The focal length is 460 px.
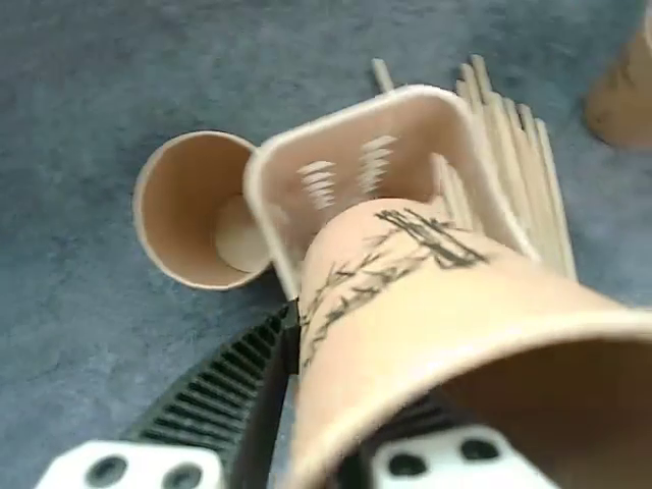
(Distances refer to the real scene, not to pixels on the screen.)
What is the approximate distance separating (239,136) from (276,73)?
48mm

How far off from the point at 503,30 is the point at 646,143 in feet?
0.37

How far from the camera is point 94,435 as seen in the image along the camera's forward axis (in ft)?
0.98

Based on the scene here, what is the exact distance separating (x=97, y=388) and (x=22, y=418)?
2.14 inches

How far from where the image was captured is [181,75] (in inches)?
12.27

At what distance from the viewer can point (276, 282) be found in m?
0.30

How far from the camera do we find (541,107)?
297 millimetres

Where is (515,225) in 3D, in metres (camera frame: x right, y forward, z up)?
(0.118, 0.286, 0.012)

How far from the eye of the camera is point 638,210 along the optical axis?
0.29 meters

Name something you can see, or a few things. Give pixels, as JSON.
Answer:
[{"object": "basket", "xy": [336, 118]}, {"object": "tilted paper cup", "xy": [428, 306]}]

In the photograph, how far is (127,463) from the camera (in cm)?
7.3

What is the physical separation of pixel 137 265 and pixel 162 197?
88 mm

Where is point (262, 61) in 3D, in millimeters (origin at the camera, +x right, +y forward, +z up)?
(-42, 309, 122)

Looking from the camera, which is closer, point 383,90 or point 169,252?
point 169,252

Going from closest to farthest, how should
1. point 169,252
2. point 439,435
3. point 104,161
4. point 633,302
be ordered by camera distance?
point 439,435 → point 169,252 → point 633,302 → point 104,161

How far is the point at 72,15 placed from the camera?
32.0cm

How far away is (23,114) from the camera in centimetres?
31.6

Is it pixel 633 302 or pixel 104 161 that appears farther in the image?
pixel 104 161
